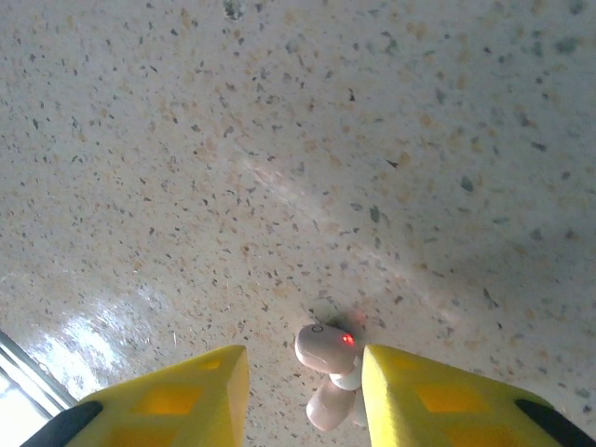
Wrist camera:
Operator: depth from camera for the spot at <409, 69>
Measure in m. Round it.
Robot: Estimated at 0.09 m.
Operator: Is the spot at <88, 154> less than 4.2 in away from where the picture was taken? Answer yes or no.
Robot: no
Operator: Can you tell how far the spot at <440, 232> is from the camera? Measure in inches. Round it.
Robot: About 4 in.
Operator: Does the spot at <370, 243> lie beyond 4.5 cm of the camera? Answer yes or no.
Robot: yes
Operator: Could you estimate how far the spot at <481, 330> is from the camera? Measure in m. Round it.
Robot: It's about 0.11 m away.
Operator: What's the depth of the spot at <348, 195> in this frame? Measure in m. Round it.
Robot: Roughly 0.11 m from the viewpoint.
